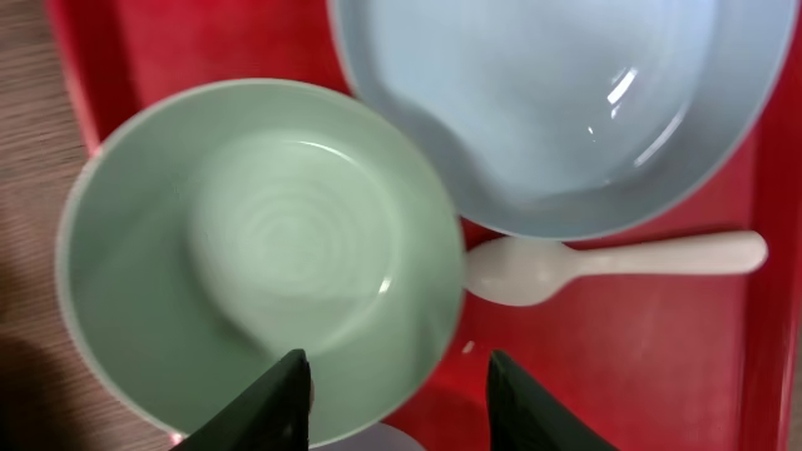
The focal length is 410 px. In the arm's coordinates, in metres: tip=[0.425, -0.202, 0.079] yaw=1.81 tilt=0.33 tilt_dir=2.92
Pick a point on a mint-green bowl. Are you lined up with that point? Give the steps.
Mint-green bowl: at (260, 239)
Spot straight below the gripper: (370, 273)
Gap right in the picture: about -0.044 m
Gap up in the picture: about 0.016 m
Picture right, in the arm's axes = (cos(yaw), sin(yaw)) = (cos(1.81), sin(1.81)) = (-0.237, 0.972)
Picture up, in the arm's axes = (-sin(yaw), cos(yaw)) = (-0.972, -0.237)
Move = gap right * picture right + gap up * picture up = -0.044 * (-0.237, 0.972) + 0.016 * (-0.972, -0.237) = (-0.005, -0.047) m
Goal = tip + move = (0.425, -0.202) + (-0.005, -0.047) = (0.420, -0.249) m
Length of the move = sqrt((-0.005)^2 + (-0.047)^2) = 0.047 m
Lined up (within 0.02 m)? 0.047 >= 0.02, so no
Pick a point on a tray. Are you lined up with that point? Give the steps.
Tray: at (658, 351)
Spot straight below the gripper: (370, 273)
Gap right in the picture: about 0.153 m
Gap up in the picture: about -0.050 m
Picture right, in the arm's axes = (cos(yaw), sin(yaw)) = (cos(1.81), sin(1.81)) = (-0.237, 0.972)
Picture up, in the arm's axes = (-sin(yaw), cos(yaw)) = (-0.972, -0.237)
Move = gap right * picture right + gap up * picture up = 0.153 * (-0.237, 0.972) + (-0.050) * (-0.972, -0.237) = (0.012, 0.161) m
Goal = tip + move = (0.425, -0.202) + (0.012, 0.161) = (0.437, -0.041) m
Length of the move = sqrt(0.012^2 + 0.161^2) = 0.161 m
Lined up (within 0.02 m)? 0.161 >= 0.02, so no
